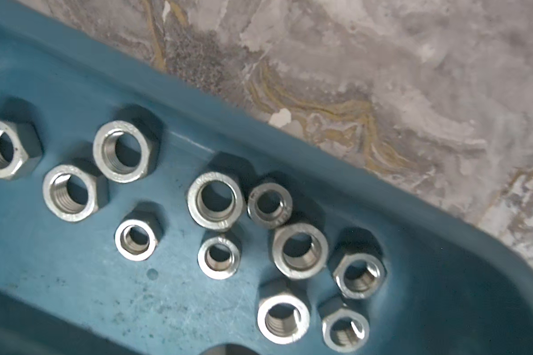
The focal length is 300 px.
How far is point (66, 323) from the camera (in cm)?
15.5
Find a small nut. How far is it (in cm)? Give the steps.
Location: (345, 323)
Edges: (318, 309), (363, 344)
Size in pixels = sqrt((363 - 318)**2 + (344 - 309)**2) = 57 px
True size ~ 2.5 cm
Depth = focal length * true size / size in pixels = 300 * 2.5 / 57 = 13.2 cm
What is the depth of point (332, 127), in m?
0.129
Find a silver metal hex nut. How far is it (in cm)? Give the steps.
Location: (68, 210)
Edges: (74, 164), (74, 222)
Size in pixels = 222 - 164 = 58 px
True size ~ 2.3 cm
Depth = focal length * true size / size in pixels = 300 * 2.3 / 58 = 11.9 cm
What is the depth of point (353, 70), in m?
0.123
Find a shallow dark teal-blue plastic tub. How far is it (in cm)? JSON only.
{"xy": [2, 340], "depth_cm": 14.3}
